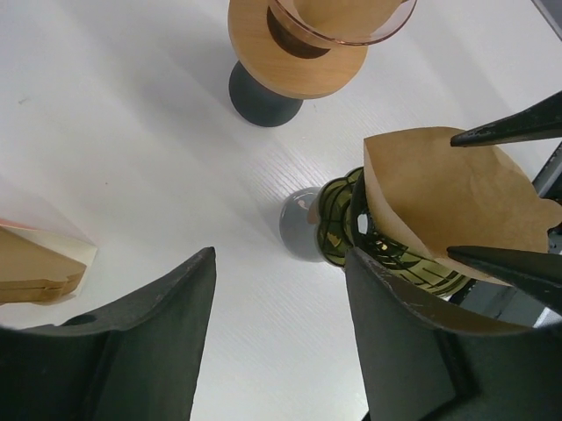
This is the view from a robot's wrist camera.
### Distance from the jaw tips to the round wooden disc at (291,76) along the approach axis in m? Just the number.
0.179

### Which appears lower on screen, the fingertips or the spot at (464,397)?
The spot at (464,397).

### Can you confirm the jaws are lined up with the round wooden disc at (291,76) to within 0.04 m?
Yes.

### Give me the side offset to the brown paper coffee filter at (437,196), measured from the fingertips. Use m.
0.092 to the right

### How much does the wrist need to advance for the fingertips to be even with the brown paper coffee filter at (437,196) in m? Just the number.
0.052

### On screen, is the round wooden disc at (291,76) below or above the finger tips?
Above.

